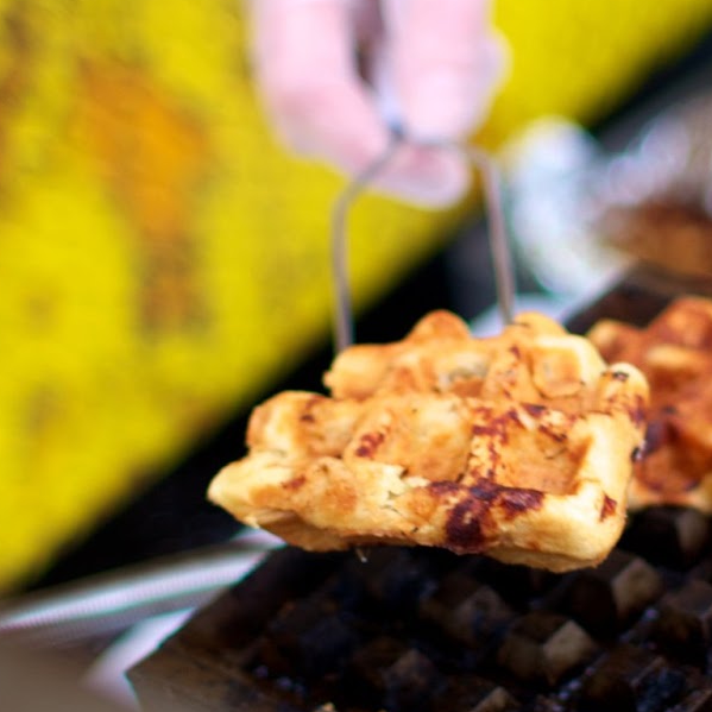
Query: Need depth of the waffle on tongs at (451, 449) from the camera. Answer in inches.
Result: 22.7 in
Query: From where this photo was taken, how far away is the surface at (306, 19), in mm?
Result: 745 mm
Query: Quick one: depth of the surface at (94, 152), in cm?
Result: 97.4 cm
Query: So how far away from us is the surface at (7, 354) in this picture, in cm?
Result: 96.7 cm
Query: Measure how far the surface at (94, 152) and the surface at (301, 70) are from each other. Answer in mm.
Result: 261 mm
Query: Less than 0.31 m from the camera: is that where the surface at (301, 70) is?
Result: No
